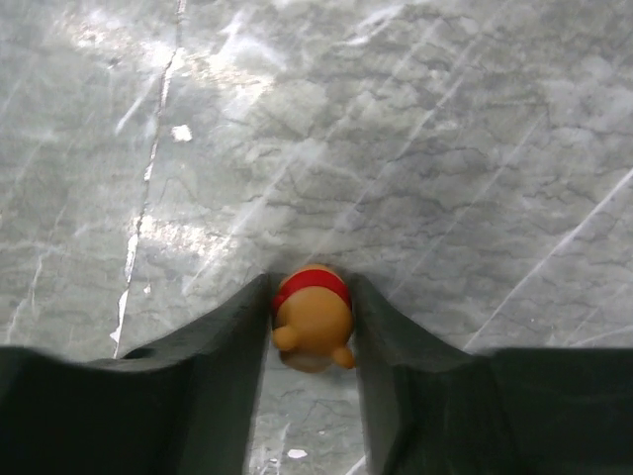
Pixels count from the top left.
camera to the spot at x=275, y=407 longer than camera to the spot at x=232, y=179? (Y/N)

Y

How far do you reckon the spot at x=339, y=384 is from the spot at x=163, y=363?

11.4 centimeters

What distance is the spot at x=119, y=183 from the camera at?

14.1 centimeters

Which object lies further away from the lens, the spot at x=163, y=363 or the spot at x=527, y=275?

The spot at x=527, y=275

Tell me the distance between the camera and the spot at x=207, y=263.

14.9 centimeters

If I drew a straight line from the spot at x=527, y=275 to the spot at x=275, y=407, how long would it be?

11.8 centimeters

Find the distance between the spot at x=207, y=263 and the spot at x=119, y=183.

4.3 centimeters

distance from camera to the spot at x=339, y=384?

16.4 centimeters

